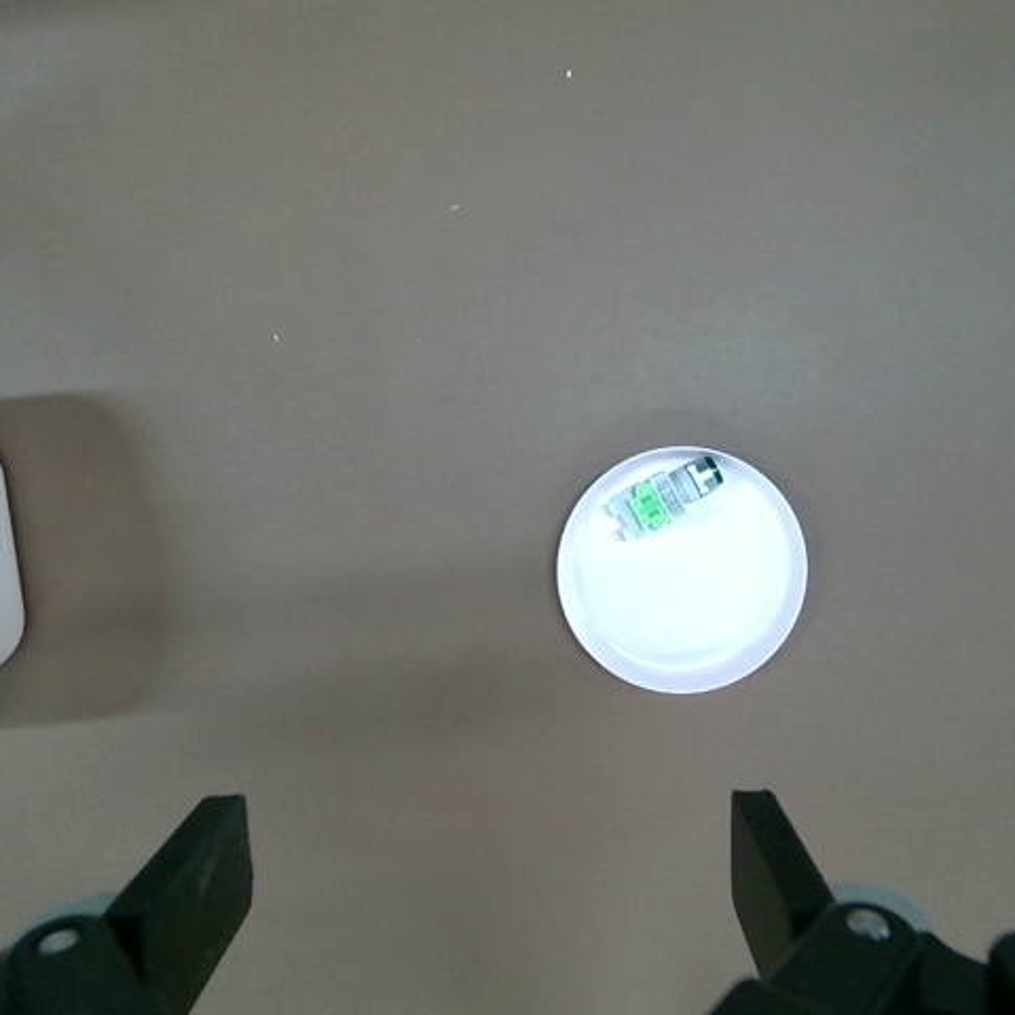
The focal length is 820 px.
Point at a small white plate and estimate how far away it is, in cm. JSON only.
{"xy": [681, 612], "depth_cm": 62.2}
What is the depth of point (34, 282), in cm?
62.7
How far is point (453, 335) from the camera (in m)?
0.62
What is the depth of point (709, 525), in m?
0.62
